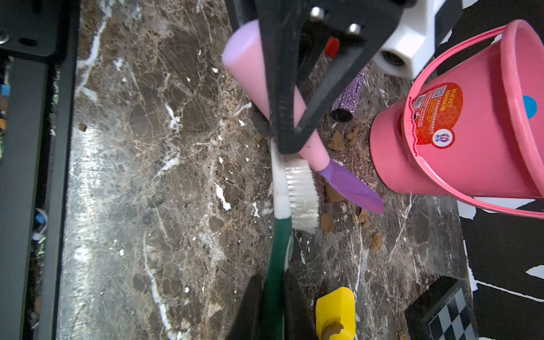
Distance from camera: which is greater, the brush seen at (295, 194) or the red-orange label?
the red-orange label
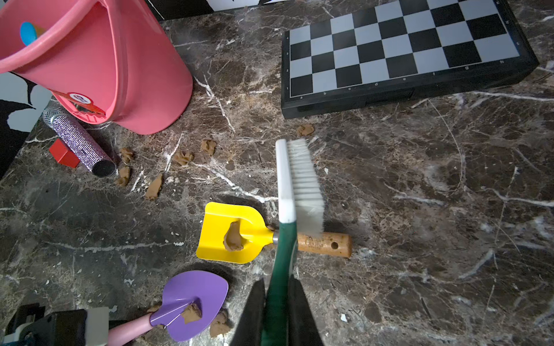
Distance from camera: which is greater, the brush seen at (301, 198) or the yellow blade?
the yellow blade
